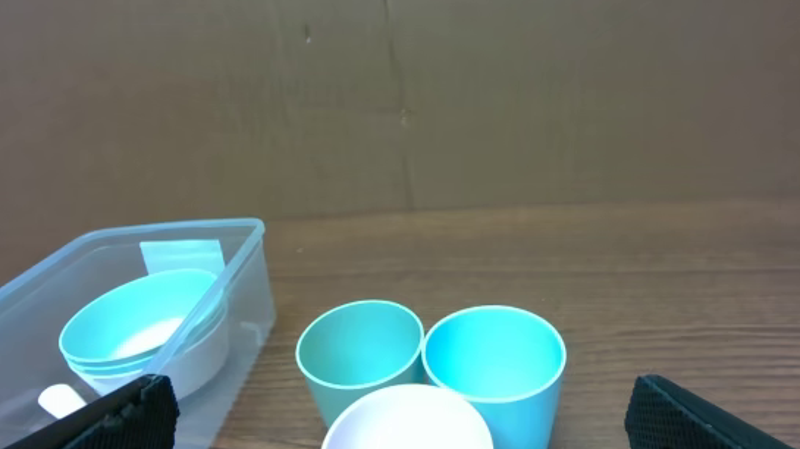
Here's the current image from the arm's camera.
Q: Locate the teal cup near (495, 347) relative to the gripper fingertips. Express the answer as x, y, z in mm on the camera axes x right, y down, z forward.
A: [62, 38, 197]
